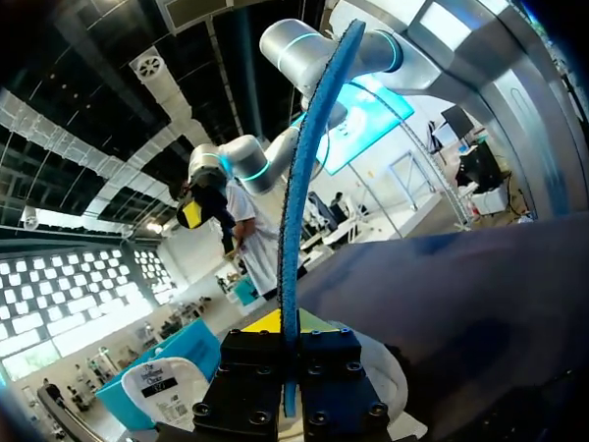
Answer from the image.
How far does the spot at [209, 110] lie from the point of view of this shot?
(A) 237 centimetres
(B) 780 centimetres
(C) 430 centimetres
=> C
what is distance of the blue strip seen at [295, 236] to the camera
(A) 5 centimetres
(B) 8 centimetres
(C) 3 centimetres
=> B
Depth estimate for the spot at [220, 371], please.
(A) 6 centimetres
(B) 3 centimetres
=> A
